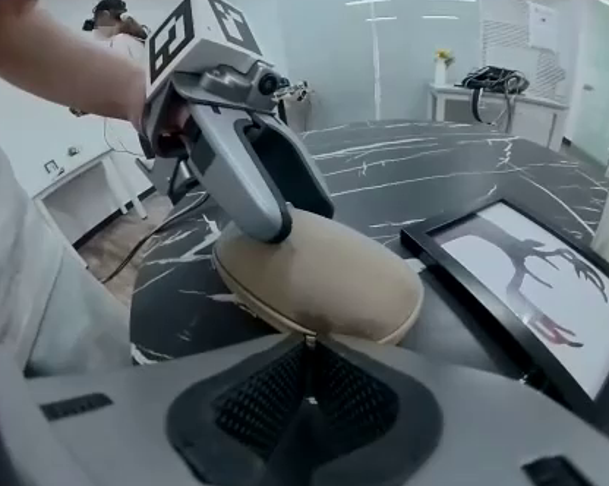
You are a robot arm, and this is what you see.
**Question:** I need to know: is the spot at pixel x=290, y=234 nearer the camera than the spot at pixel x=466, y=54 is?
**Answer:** yes

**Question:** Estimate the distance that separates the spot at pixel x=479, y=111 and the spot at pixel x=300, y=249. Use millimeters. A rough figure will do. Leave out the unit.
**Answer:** 1792

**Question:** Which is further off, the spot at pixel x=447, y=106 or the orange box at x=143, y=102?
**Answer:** not visible

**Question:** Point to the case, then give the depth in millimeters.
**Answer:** x=324, y=275, 114 mm

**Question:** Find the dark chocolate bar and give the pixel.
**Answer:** dark chocolate bar not visible

